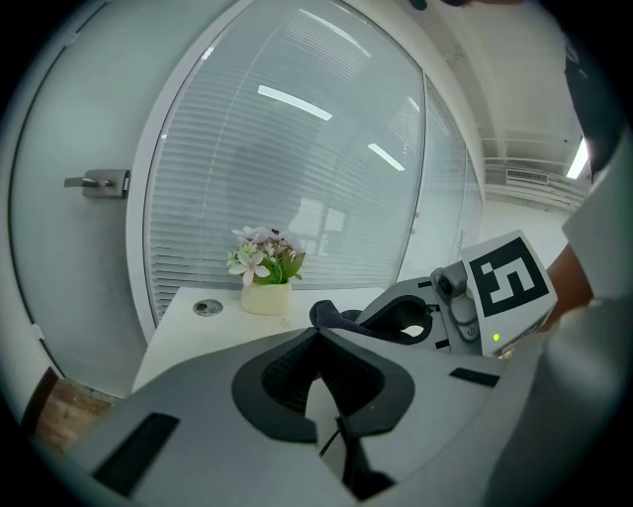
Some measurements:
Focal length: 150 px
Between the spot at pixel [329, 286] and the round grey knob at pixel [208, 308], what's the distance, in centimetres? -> 41.6
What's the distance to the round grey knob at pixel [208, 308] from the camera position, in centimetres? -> 28.1
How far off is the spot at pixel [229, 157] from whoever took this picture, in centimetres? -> 31.8
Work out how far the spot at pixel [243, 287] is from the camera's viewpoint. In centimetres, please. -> 32.1
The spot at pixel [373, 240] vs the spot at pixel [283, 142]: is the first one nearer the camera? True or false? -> false
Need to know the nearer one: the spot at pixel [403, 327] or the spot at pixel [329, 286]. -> spot at pixel [403, 327]
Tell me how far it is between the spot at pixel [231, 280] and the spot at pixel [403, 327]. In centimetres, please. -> 43.2
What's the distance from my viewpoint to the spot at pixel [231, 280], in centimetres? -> 40.3
